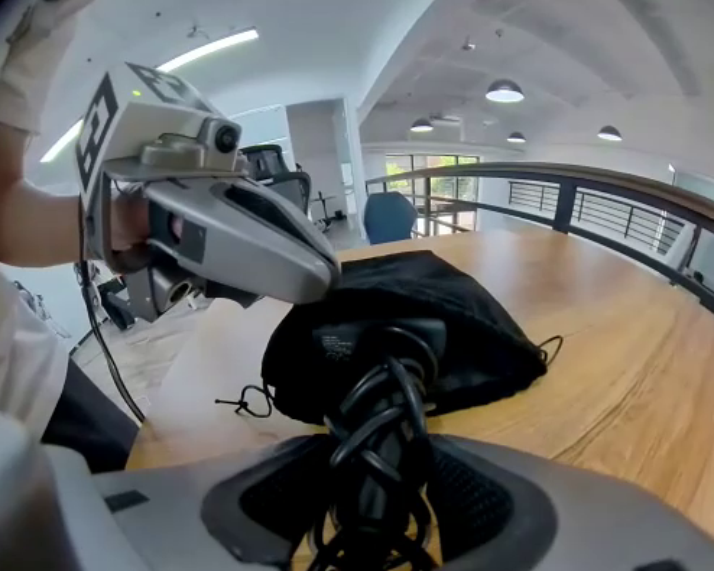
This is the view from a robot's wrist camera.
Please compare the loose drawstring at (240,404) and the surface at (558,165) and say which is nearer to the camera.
The loose drawstring at (240,404).

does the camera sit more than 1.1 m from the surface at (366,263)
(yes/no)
No.

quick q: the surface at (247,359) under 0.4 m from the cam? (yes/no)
Yes.

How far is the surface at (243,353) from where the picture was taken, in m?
0.242 m.

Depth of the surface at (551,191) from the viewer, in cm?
460.4 cm.

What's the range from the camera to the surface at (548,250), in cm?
40.6 cm.

